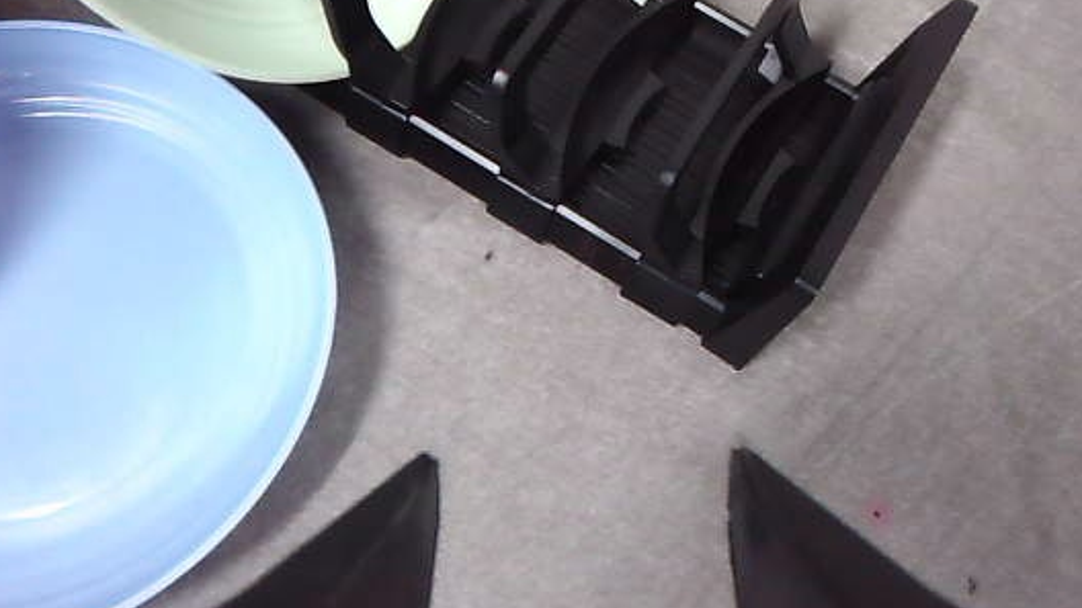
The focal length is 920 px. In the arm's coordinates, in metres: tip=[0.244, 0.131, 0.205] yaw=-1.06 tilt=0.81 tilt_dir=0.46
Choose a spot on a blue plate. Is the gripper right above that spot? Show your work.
Blue plate: pixel (74, 326)
Where the gripper would land: (545, 604)
Error right in the image: about -0.153 m
Error up in the image: about 0.080 m
Image right, in the arm's axes = (cos(yaw), sin(yaw)) = (cos(-1.06), sin(-1.06)) = (0.489, -0.872)
Image up, in the arm's axes = (-sin(yaw), cos(yaw)) = (0.872, 0.489)
Move = error right * image right + error up * image up = -0.153 * (0.489, -0.872) + 0.080 * (0.872, 0.489) = (-0.005, 0.173) m
Goal = tip + move = (0.244, 0.131) + (-0.005, 0.173) = (0.239, 0.304) m
Distance to move = sqrt((-0.005)^2 + 0.173^2) = 0.173 m
Lined up (within 0.02 m)? 0.173 >= 0.02, so no
